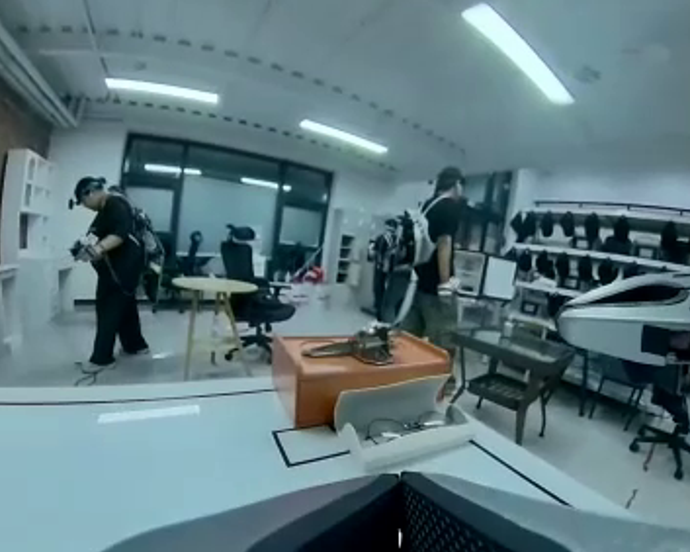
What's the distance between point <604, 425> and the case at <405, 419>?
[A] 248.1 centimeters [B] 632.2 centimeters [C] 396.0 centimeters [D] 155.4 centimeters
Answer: A
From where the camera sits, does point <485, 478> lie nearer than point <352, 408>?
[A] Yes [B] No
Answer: A
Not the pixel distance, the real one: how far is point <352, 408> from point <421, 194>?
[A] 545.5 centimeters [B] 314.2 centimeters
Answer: A
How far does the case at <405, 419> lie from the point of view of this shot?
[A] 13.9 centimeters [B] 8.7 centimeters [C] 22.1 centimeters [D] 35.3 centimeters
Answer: D
